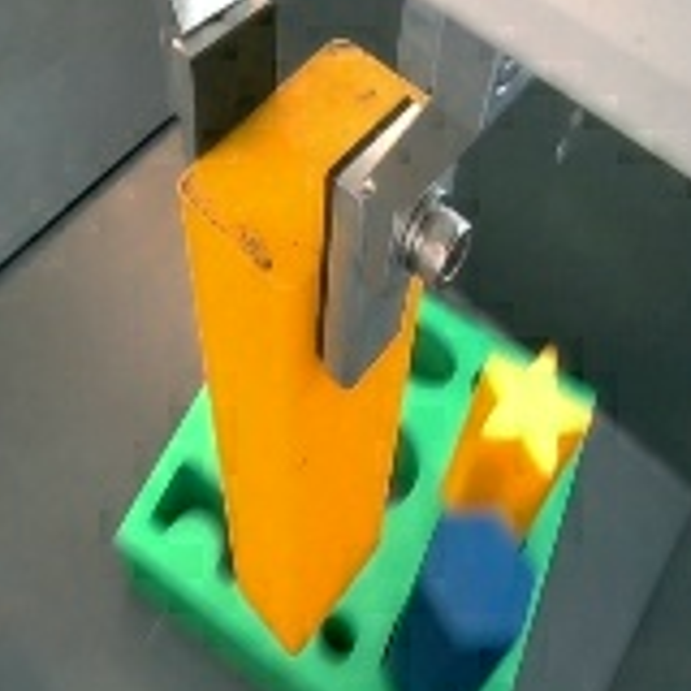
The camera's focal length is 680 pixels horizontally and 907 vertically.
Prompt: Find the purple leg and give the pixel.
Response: I can't answer that: there isn't a purple leg in the photo.

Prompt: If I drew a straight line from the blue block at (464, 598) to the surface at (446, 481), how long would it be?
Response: approx. 5.1 inches

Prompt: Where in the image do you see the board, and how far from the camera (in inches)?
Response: (373, 632), 14.9 inches

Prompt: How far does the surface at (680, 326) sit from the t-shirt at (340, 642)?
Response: I can't tell, because I don't see any t-shirt.

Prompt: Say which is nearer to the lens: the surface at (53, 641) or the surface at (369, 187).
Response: the surface at (369, 187)

